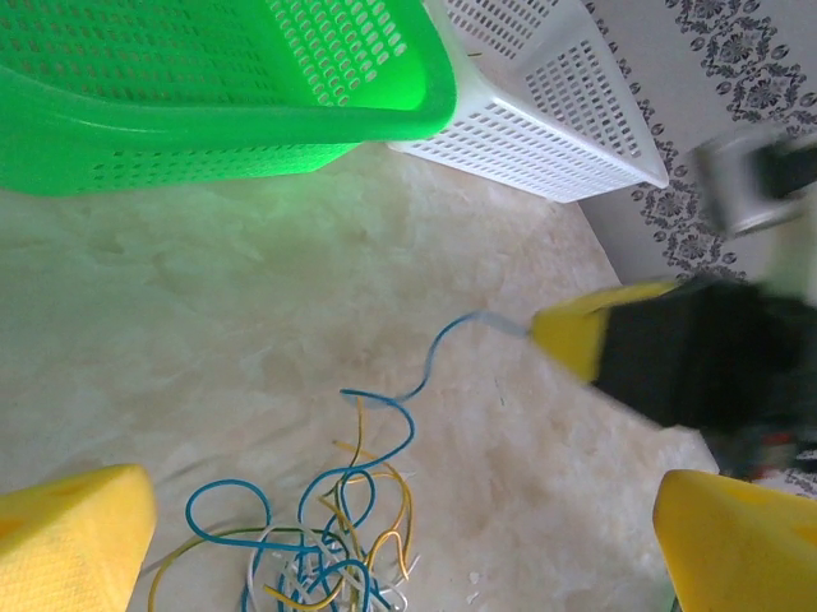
which way should the gripper go, right or left, to give the white basket at x=549, y=124 more room? Answer: left
To keep away from the green plastic basket at x=243, y=94, should the gripper head left or head right? Answer: right
